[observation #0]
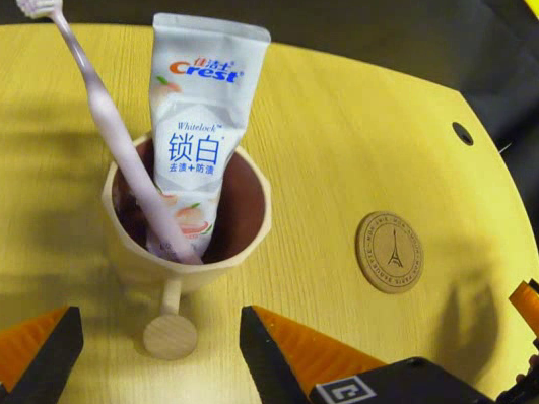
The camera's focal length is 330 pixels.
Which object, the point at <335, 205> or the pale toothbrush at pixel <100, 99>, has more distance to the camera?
the point at <335, 205>
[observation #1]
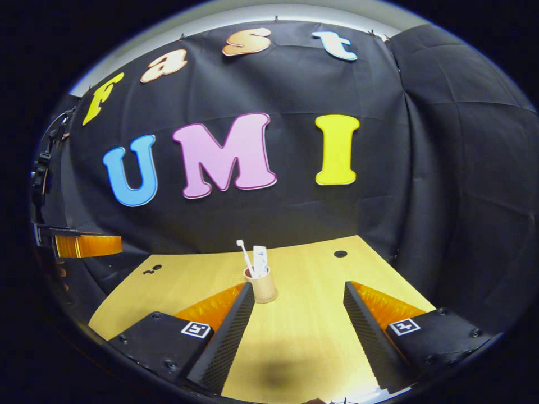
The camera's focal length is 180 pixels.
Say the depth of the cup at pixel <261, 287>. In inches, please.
about 17.3 inches
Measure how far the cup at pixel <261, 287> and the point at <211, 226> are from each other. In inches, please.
about 15.5 inches
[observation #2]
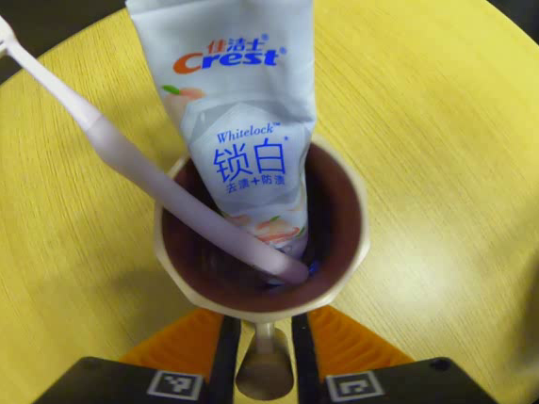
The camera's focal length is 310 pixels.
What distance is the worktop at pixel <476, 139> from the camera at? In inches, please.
about 8.4 inches
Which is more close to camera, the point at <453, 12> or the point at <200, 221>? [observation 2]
the point at <200, 221>
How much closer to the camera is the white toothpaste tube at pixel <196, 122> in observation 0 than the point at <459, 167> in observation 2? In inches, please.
3.0 inches
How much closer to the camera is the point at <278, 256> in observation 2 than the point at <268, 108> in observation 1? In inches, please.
17.6 inches
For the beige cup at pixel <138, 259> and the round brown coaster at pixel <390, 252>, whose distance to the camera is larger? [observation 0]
the round brown coaster
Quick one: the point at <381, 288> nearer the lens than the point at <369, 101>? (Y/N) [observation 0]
Y
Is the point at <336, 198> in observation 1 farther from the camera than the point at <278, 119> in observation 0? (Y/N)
Y
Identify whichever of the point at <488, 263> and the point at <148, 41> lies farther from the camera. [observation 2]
the point at <488, 263>
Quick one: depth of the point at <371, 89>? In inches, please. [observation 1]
about 20.1 inches
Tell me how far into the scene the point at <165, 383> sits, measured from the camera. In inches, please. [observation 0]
about 6.8 inches
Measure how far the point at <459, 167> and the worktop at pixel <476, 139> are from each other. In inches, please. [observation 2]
about 1.5 inches
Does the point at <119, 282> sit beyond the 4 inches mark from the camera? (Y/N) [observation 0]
Y
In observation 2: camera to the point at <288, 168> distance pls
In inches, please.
about 3.6 inches
